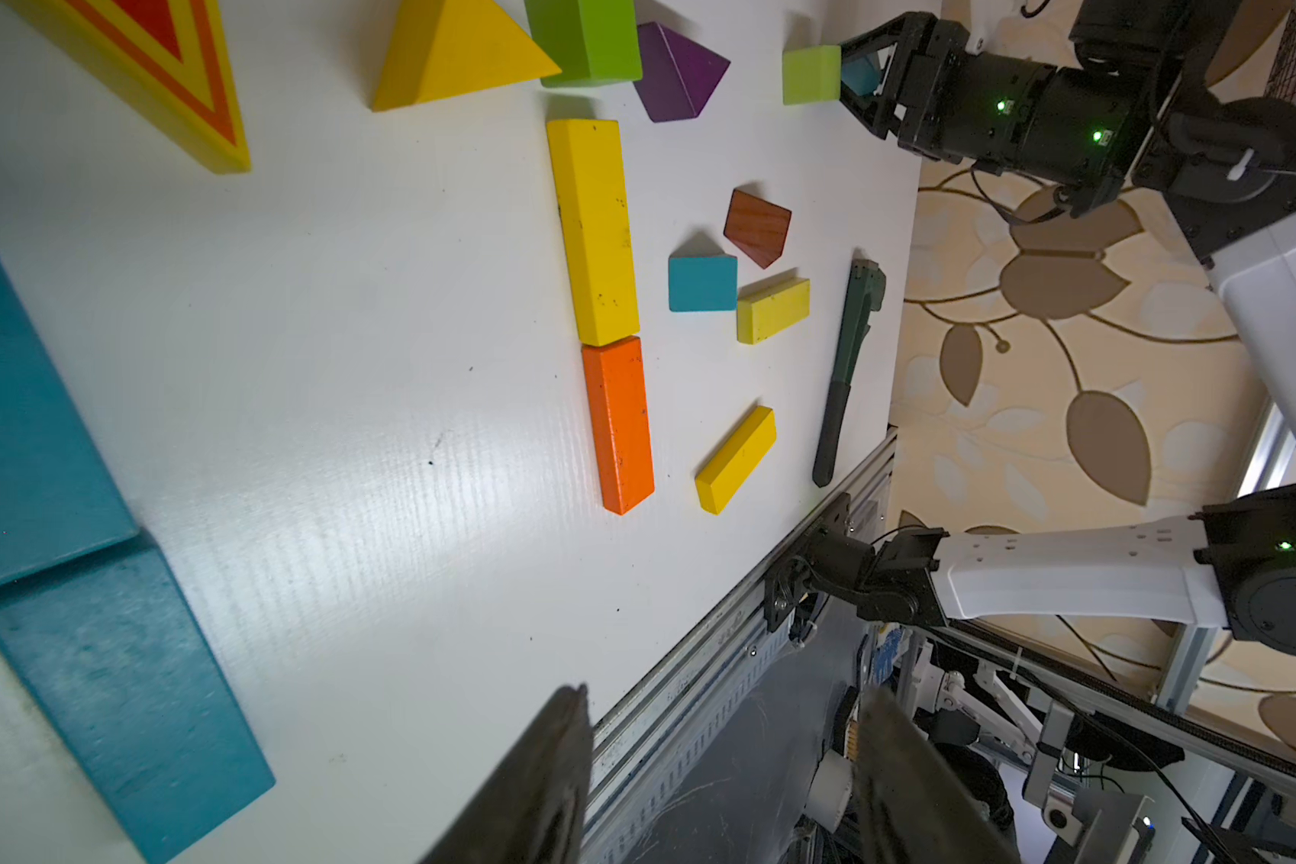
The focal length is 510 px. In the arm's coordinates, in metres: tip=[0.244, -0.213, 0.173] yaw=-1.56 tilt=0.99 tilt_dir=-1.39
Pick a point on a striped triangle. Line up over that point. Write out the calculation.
Striped triangle: at (152, 48)
Going straight down, the gripper lands at: (343, 495)
Gap right in the picture ≈ -0.024 m
Gap up in the picture ≈ 0.115 m
Picture right, in the arm's axes = (cos(yaw), sin(yaw)) = (cos(-1.56), sin(-1.56)) = (0.011, -1.000)
Picture up, in the arm's axes = (-sin(yaw), cos(yaw)) = (1.000, 0.011)
Move = gap right × picture right + gap up × picture up = -0.024 × (0.011, -1.000) + 0.115 × (1.000, 0.011) = (0.115, 0.025) m
New position = tip + move = (0.244, -0.213) + (0.115, 0.025) = (0.359, -0.188) m
Length of the move = √(0.115² + 0.025²) = 0.118 m
Lined up to begin with (within 0.02 m)? 0.118 ≥ 0.02, so no
